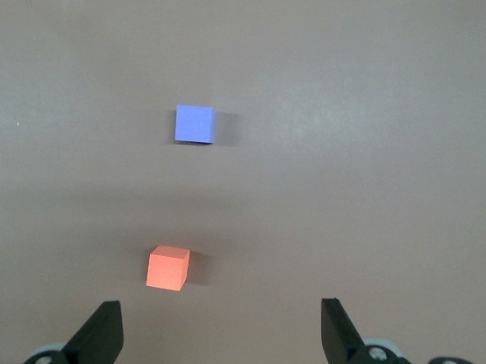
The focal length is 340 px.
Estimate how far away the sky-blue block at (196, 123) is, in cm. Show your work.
Actual size ≈ 6.6 cm
Endpoints: (176, 122), (214, 125)
Apparent size = √((214 − 176)² + (125 − 122)²) = 38 px
Distance from the camera = focal length × actual size / apparent size = 340 × 6.6 / 38 = 59.1 cm
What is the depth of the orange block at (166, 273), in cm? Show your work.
Actual size ≈ 7.5 cm
Endpoints: (164, 288), (171, 247)
Apparent size = √((171 − 164)² + (288 − 247)²) = 42 px
Distance from the camera = focal length × actual size / apparent size = 340 × 7.5 / 42 = 60.7 cm
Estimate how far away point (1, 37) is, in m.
0.633
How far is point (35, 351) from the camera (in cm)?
70.1
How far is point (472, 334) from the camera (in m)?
0.658
